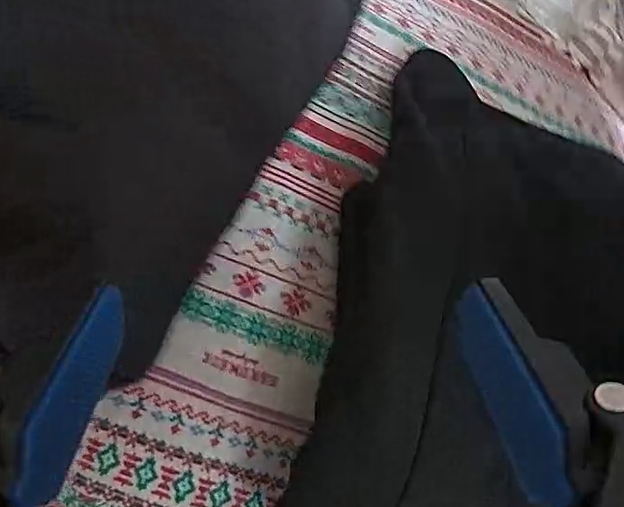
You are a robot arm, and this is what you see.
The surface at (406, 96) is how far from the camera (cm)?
38.4 cm.
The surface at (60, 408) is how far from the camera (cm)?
8.1 cm.
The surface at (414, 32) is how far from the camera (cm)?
46.3 cm.
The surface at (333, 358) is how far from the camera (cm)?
27.7 cm.
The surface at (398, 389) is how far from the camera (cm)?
25.9 cm.
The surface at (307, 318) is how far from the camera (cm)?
29.2 cm.
